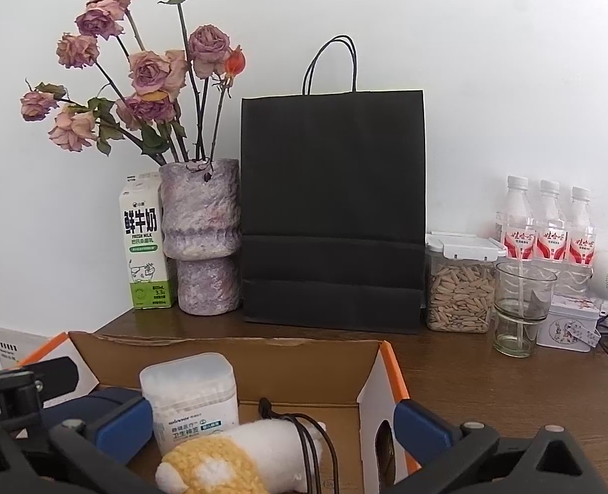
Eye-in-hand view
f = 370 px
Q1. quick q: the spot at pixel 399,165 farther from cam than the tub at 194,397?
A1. yes

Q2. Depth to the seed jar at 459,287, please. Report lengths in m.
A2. 0.48 m

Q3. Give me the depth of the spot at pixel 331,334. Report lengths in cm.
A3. 50 cm

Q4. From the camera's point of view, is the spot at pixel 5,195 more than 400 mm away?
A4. yes

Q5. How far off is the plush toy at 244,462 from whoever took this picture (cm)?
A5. 19 cm

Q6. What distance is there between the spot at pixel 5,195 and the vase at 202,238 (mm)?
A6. 712 mm

